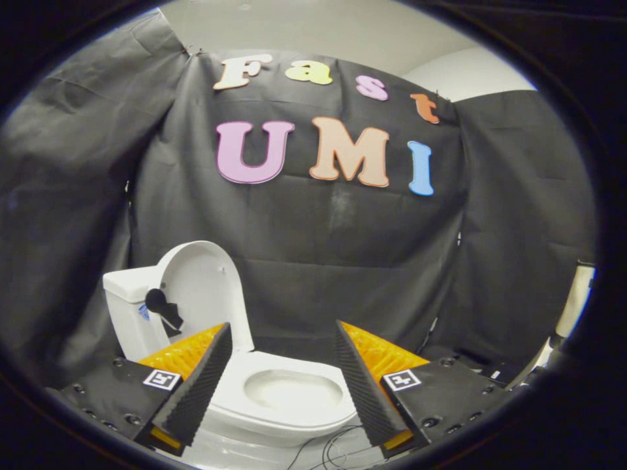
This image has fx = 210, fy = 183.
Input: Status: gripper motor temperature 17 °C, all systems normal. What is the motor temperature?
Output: The gripper motor temperature is 17 °C.
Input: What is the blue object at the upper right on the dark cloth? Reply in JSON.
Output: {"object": "letter I"}
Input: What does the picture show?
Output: A fisheye view shows two gripper fingers in front of a white toilet with its lid raised, with dark cloth behind it carrying colourful letters.
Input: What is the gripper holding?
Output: The gripper is open and isn't holding anything.
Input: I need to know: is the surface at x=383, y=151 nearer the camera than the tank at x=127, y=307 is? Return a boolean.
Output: false
